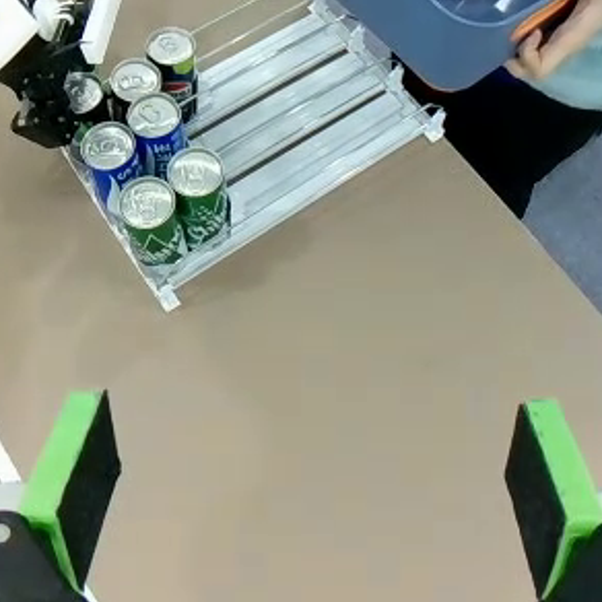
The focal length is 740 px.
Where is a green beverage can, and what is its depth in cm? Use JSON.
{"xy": [198, 180], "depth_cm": 66.2}
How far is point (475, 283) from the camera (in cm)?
77.6
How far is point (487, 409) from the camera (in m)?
0.718
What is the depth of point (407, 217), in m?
0.808
